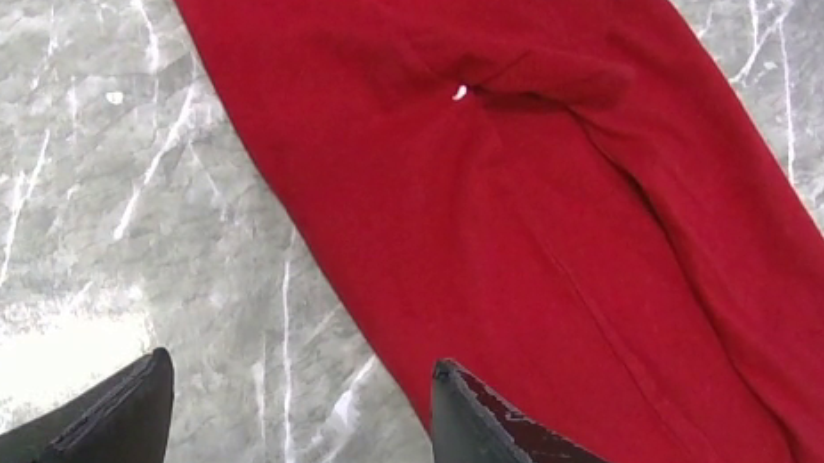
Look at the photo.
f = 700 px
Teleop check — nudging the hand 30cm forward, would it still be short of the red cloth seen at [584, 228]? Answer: no
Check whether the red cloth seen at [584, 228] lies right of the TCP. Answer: yes
